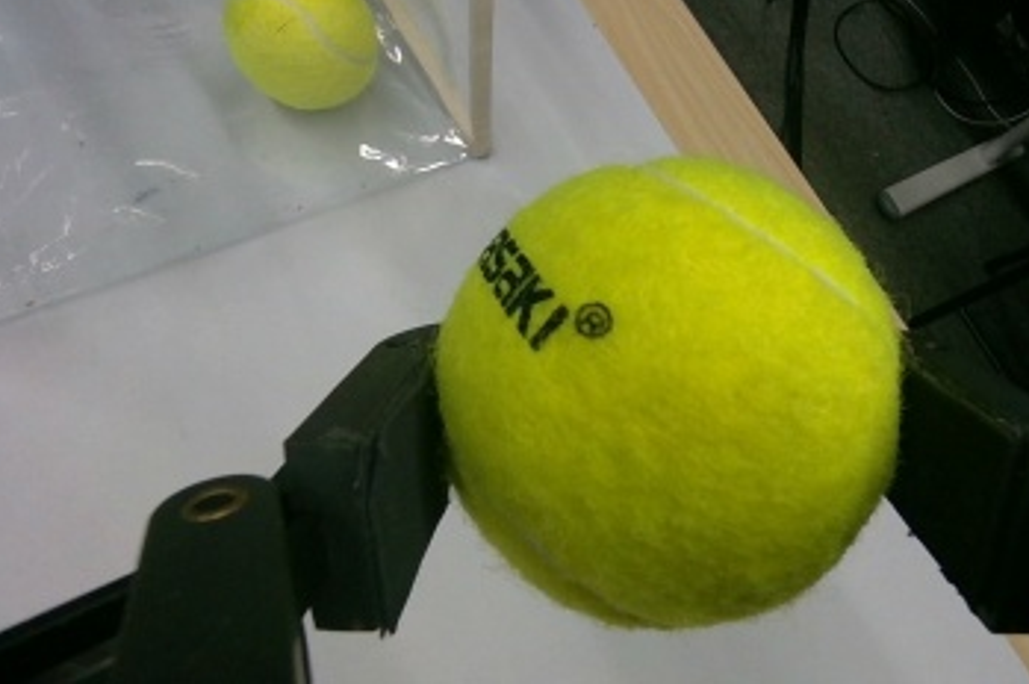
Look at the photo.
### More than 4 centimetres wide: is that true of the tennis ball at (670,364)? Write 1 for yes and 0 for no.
1

